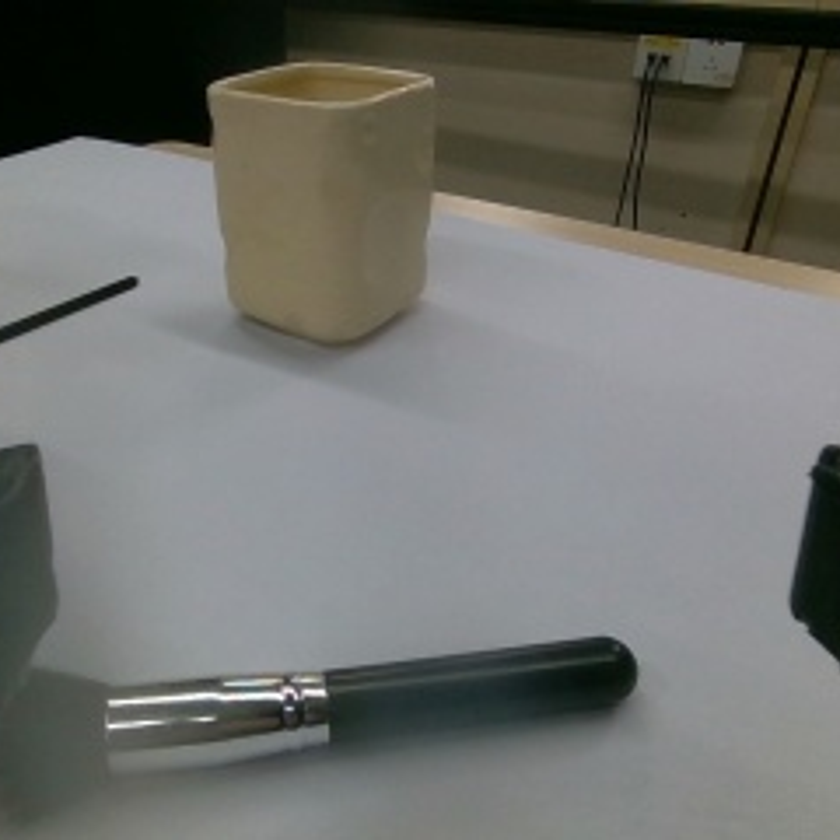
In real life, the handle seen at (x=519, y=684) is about 8 centimeters long.
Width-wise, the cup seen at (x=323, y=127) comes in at 10 centimeters.
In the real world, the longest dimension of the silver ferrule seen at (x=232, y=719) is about 5 centimeters.
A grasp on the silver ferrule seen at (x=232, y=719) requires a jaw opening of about 2 centimeters.
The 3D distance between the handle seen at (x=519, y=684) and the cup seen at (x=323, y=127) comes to 21 centimeters.
